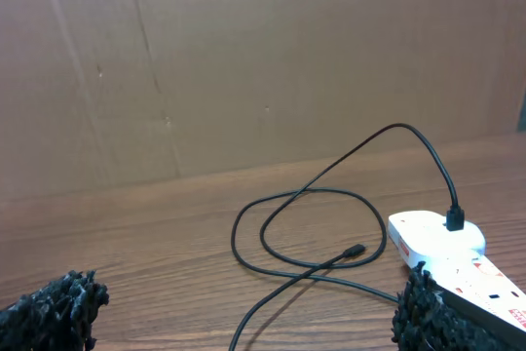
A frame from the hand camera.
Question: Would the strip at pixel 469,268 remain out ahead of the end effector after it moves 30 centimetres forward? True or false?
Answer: False

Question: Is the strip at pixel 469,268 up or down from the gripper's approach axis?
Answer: You'd move down.

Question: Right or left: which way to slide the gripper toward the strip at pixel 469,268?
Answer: Right, that's it.

